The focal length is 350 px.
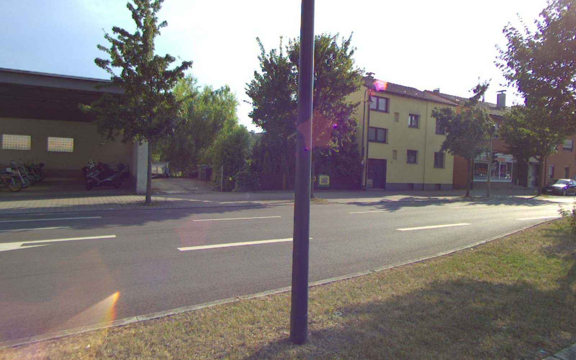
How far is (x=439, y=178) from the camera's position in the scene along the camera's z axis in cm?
3079

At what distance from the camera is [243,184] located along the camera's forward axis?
20.9m

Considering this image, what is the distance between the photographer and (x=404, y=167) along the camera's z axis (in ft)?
92.7

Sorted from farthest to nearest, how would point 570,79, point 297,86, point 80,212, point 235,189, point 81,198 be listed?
point 235,189 > point 81,198 > point 80,212 > point 570,79 > point 297,86

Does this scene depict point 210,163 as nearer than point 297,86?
No

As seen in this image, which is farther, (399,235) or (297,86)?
(399,235)

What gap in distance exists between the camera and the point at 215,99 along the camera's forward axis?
29.6 metres

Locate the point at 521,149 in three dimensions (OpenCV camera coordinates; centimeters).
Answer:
(1921, -245, 3002)

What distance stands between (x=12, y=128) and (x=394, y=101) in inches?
1261

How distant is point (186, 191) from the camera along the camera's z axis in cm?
1814

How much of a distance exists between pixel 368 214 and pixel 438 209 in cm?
410

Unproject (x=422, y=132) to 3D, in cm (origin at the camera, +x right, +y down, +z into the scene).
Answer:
(1097, -370, 2929)

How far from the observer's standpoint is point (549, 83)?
7.34 meters

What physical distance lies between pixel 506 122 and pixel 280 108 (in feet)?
75.7

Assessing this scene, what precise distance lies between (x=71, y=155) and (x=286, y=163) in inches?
803

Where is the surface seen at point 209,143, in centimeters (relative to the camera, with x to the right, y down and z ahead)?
(-637, -285, 2855)

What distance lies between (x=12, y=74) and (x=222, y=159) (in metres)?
11.8

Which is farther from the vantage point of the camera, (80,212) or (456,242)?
(80,212)

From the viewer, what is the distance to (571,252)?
635 cm

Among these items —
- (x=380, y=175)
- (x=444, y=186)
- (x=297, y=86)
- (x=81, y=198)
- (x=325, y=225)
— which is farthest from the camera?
(x=444, y=186)

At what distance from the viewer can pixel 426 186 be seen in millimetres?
29793

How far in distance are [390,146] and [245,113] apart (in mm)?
14373

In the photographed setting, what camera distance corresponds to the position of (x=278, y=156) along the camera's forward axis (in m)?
26.7
